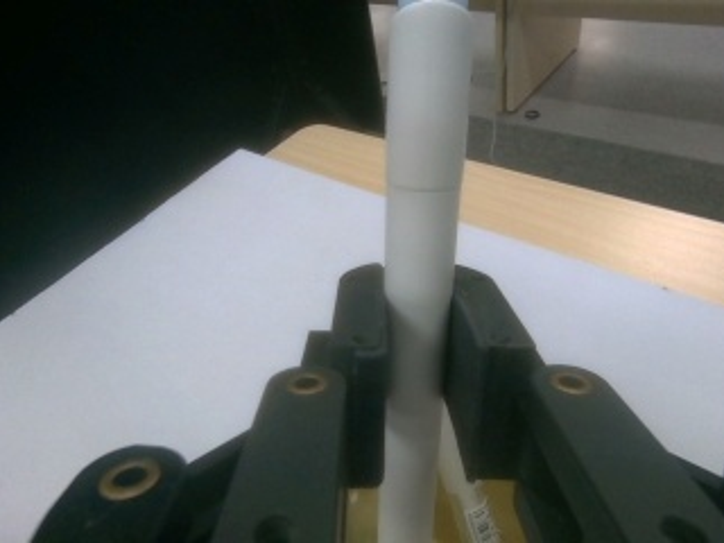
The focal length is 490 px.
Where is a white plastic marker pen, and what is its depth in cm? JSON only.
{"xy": [431, 39], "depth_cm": 7.5}
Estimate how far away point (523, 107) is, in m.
1.698
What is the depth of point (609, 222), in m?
0.364
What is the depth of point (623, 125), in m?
1.534
